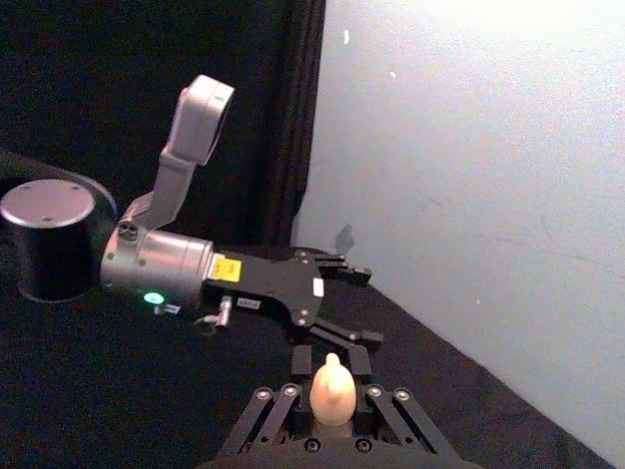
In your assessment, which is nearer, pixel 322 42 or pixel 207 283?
pixel 207 283

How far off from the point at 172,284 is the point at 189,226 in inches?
25.59

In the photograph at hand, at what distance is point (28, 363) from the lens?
1.227 feet

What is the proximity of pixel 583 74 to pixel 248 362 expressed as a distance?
476mm

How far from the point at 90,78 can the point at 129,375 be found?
2.064 feet

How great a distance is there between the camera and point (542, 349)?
0.450 meters

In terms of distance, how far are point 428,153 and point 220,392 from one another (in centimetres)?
44.9

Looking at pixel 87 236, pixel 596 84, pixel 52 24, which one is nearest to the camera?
pixel 87 236

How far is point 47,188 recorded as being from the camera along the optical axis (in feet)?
0.967

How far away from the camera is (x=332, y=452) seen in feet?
0.307

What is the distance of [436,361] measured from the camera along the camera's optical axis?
50.6 cm

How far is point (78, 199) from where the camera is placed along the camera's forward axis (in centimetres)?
29.3

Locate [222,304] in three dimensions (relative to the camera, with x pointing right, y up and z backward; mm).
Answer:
(-70, -54, -306)

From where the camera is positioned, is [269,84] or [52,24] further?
[269,84]

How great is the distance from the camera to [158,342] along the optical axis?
1.459ft

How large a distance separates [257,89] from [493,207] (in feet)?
1.985

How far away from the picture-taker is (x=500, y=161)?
0.500m

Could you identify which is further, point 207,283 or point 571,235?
point 571,235

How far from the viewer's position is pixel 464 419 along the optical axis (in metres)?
0.405

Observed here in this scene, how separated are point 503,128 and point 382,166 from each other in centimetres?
24.2

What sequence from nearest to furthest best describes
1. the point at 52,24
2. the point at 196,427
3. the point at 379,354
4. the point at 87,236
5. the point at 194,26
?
the point at 87,236, the point at 196,427, the point at 379,354, the point at 52,24, the point at 194,26

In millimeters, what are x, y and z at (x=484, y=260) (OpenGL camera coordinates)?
(227, -34, -520)

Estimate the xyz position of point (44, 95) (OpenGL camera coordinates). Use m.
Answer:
(-0.505, 0.262, -0.734)
